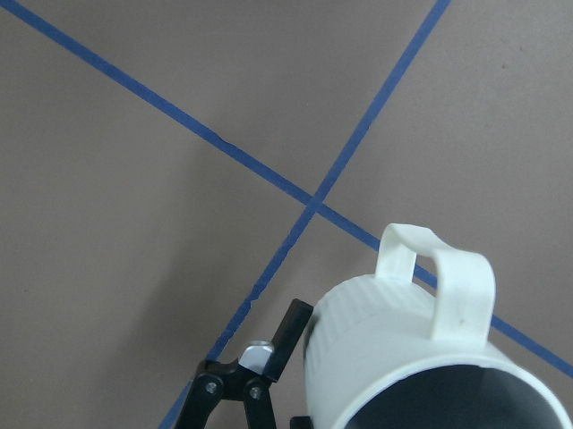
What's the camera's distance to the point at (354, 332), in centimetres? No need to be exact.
Somewhere near 16 cm.

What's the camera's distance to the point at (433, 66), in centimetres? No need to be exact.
Somewhere near 35 cm.

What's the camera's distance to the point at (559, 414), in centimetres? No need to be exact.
Somewhere near 15 cm.

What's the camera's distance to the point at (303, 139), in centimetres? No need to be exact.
Somewhere near 36 cm.

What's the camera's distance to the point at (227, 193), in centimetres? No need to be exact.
Somewhere near 36 cm.

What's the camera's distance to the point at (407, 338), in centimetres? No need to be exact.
Somewhere near 15 cm.

